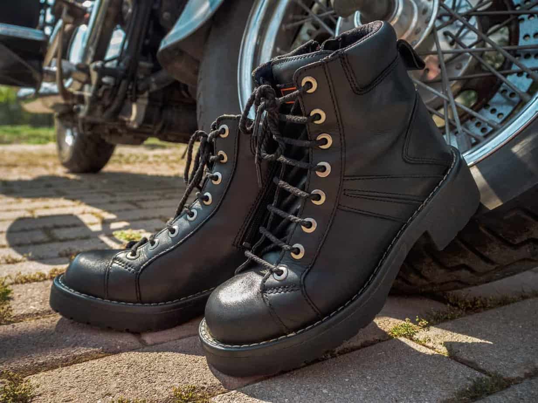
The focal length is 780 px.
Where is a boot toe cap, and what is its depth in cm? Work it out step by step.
Location: (241, 312)
Endpoints: (218, 286), (265, 339)
Span in the image = √((265 − 218)² + (339 − 286)²) = 71 px
Actual span ≈ 5.6 cm
Depth = focal length × actual span / span in the image = 780 × 5.6 / 71 = 61.5 cm
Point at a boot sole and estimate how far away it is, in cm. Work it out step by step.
Location: (368, 298)
Endpoints: (229, 374), (478, 191)
Span in the image = √((478 − 229)² + (374 − 191)²) = 309 px
Actual span ≈ 24.9 cm
Depth = focal length × actual span / span in the image = 780 × 24.9 / 309 = 62.9 cm
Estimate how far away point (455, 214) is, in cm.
67.2
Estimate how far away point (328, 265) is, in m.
0.63
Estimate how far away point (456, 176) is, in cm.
67.3
